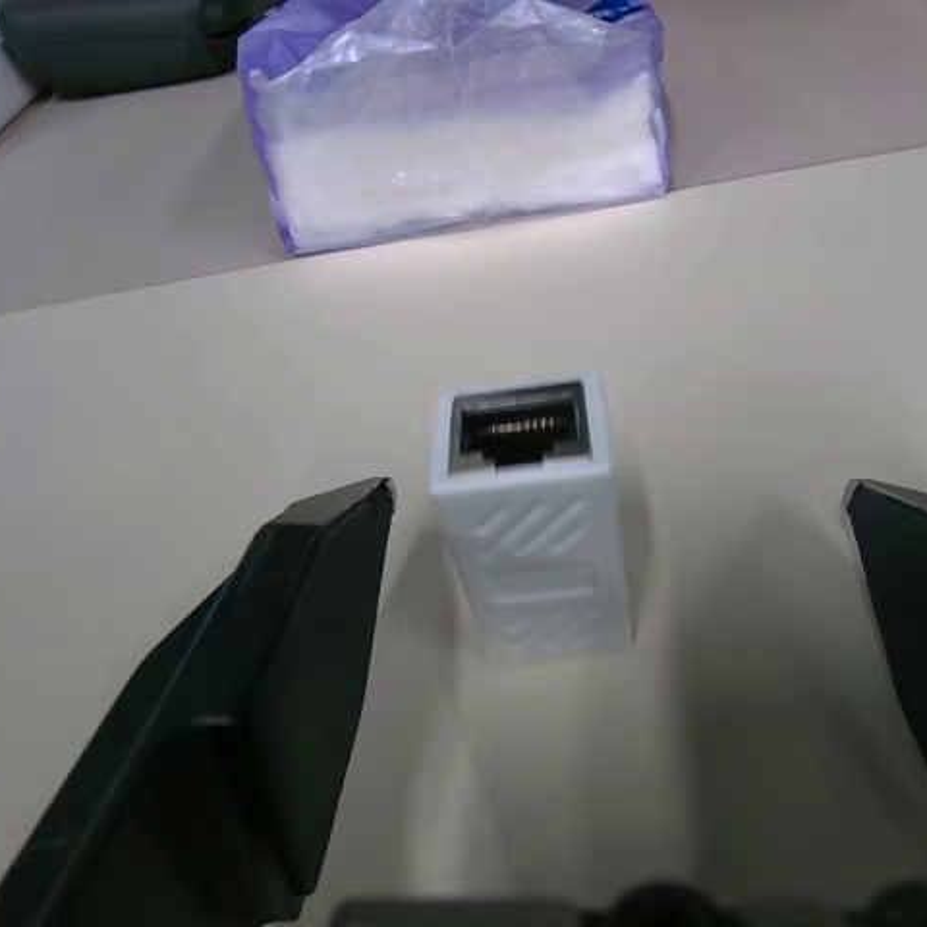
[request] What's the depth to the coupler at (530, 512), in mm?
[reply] 84 millimetres
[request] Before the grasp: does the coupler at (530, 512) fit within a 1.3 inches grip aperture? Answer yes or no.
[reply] yes
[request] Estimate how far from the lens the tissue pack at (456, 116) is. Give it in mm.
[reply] 152 millimetres
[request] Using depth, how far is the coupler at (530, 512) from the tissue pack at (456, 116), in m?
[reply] 0.10 metres
